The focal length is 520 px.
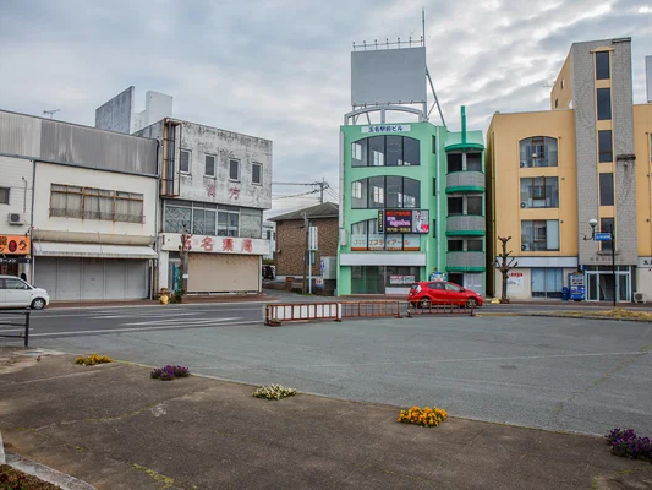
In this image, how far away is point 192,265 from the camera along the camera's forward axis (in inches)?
1448

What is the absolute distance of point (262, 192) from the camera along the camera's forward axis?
135ft

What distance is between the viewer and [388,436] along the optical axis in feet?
20.7

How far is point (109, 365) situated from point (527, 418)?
794 cm

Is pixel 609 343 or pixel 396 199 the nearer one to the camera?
pixel 609 343

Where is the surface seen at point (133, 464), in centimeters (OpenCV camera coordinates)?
(-199, 228, 536)

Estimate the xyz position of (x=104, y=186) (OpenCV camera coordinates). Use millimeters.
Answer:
(-13895, -3646, 32415)

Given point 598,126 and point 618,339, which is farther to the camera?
point 598,126

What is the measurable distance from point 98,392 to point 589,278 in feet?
134

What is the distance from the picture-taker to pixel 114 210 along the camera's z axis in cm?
3283

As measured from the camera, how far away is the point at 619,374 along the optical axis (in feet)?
35.8

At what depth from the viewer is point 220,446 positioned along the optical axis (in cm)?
592

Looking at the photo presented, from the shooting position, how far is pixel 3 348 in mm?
12634

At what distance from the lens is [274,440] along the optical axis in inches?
243

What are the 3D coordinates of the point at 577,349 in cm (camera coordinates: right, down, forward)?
(689, 286, 1426)

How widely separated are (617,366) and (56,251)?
91.0ft

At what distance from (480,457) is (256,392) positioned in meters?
3.78

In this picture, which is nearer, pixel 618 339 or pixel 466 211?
pixel 618 339

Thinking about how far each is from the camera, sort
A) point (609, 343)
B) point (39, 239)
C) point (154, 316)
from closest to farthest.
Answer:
point (609, 343) < point (154, 316) < point (39, 239)

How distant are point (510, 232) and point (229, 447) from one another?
4096 centimetres

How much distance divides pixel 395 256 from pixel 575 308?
14678 mm

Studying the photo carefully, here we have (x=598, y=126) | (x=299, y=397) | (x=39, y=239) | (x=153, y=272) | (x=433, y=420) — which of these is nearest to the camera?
(x=433, y=420)

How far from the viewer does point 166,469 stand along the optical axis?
5241 millimetres
